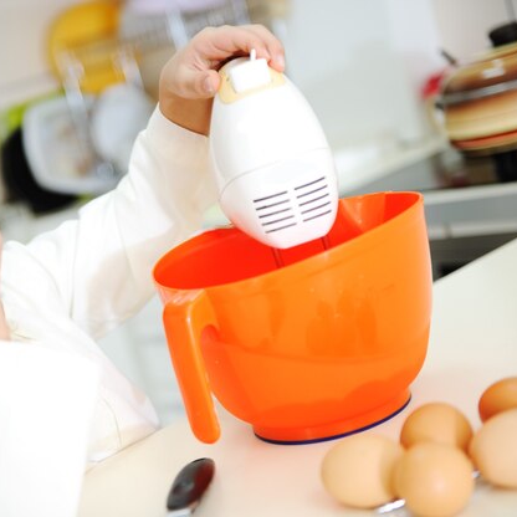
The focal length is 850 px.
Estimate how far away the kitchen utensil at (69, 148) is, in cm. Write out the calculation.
Edge pixels: (34, 103), (93, 196)
True span ≈ 28.7 cm
Span in pixels = √((93 - 34)² + (196 - 103)²) = 110 px
Depth = focal length × true span / span in pixels = 850 × 28.7 / 110 = 221.8 cm
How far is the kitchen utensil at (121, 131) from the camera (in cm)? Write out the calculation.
Edge pixels: (138, 85), (105, 160)
True span ≈ 21.5 cm
Span in pixels = √((138 - 105)² + (160 - 85)²) = 82 px
Depth = focal length × true span / span in pixels = 850 × 21.5 / 82 = 222.9 cm
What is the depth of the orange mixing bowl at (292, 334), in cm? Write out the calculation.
Edge pixels: (162, 318), (430, 318)
True span ≈ 18.8 cm
Span in pixels = 430 - 162 = 268 px
Depth = focal length × true span / span in pixels = 850 × 18.8 / 268 = 59.6 cm
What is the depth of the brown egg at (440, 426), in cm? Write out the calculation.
Edge pixels: (401, 428), (473, 431)
True span ≈ 4.5 cm
Span in pixels = √((473 - 401)² + (431 - 428)²) = 72 px
Depth = focal length × true span / span in pixels = 850 × 4.5 / 72 = 53.1 cm
